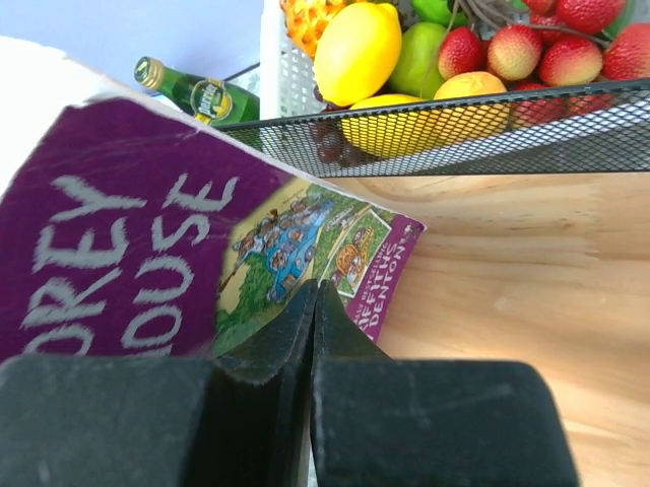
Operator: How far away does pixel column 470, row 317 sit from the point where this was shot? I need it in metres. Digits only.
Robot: 0.206
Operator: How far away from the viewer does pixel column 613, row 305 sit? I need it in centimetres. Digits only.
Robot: 17.4
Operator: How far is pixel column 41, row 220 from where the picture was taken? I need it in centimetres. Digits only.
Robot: 6.4
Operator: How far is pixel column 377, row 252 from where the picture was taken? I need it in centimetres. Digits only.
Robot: 19.2
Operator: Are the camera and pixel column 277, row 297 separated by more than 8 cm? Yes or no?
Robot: yes
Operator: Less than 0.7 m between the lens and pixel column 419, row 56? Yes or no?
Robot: yes
